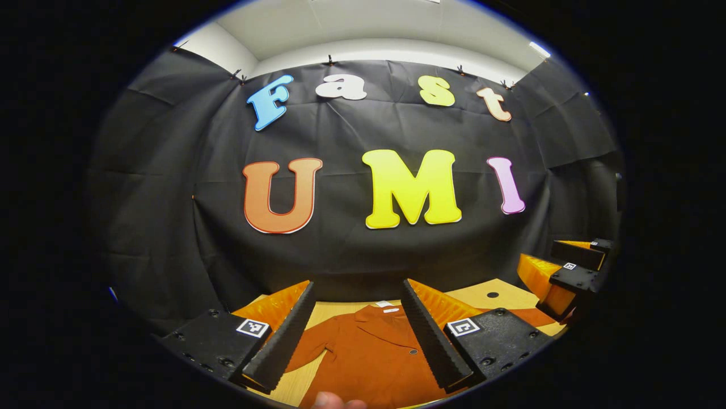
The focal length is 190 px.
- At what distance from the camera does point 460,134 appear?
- 64.3 centimeters
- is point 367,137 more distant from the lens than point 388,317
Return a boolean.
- true
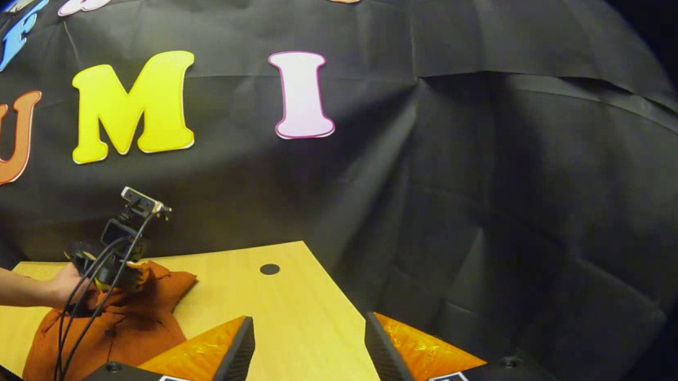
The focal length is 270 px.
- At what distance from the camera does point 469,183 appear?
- 71.0 centimeters
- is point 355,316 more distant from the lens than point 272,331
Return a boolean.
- true
